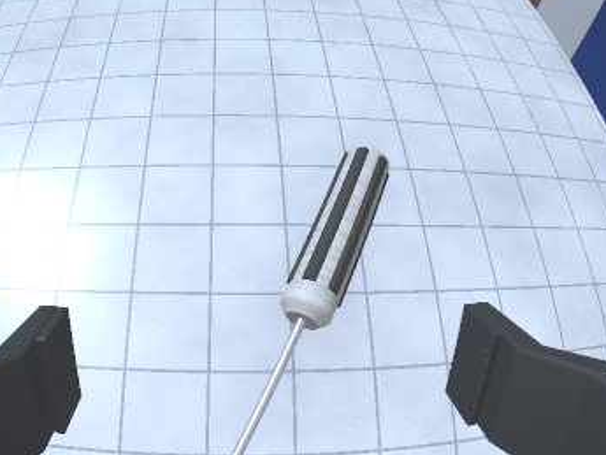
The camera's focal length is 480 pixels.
the spot at (x=413, y=34) z distance from camera (millimetres): 246
the spot at (x=519, y=74) ↔ the screwdriver seen at (x=322, y=271) distance (millimetres): 182
less depth (the spot at (x=197, y=218) vs the screwdriver seen at (x=322, y=271)): screwdriver seen at (x=322, y=271)
